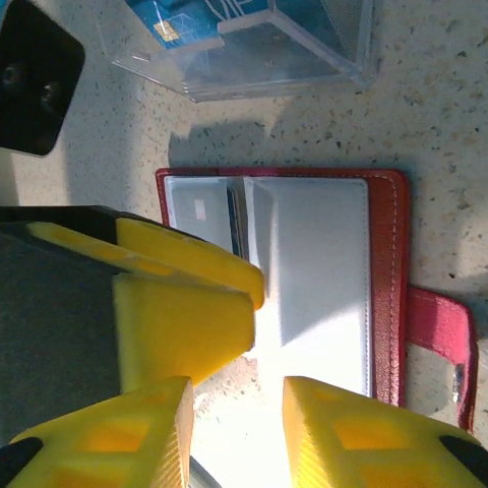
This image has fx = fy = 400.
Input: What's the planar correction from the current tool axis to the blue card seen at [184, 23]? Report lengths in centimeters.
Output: left 2.1; up 8.3
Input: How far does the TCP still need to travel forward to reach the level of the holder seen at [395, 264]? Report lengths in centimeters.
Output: 5.1
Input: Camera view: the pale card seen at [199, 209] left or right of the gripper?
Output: left
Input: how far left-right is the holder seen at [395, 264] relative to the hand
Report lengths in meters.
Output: right 0.054
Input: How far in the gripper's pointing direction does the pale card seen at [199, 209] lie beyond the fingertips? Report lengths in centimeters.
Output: 12.8
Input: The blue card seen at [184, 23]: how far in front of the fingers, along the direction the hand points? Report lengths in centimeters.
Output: 11.3
